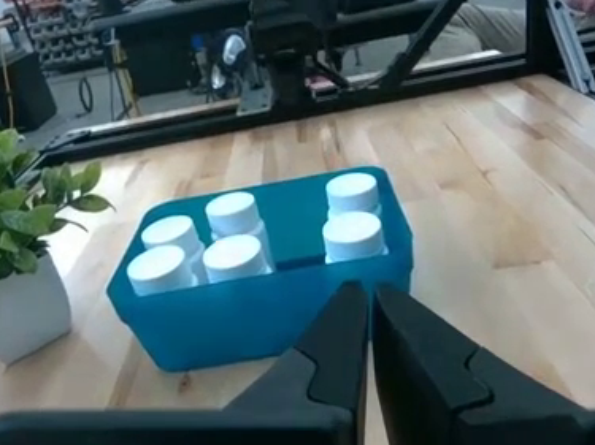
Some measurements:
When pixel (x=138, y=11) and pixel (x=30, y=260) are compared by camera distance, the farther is pixel (x=138, y=11).
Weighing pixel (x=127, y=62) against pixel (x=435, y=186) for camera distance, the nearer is pixel (x=435, y=186).
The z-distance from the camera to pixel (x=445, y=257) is 0.379 m.
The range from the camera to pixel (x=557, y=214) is 0.401 m.
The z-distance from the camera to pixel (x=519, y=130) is 0.590 m.
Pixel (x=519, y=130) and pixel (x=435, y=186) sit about 0.166 m from each other.
